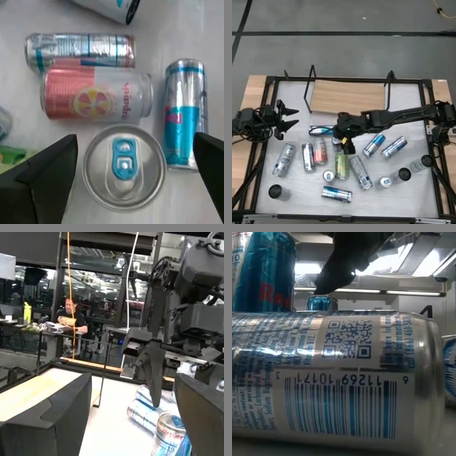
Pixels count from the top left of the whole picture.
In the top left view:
5 centimetres forward along the gripper axis — would that still leave it short of the pink can seen at (98,95)?
Answer:
Yes.
Give the lateral move that would center the gripper on the pink can seen at (98,95). Give it in cm.
Answer:
left: 2.9
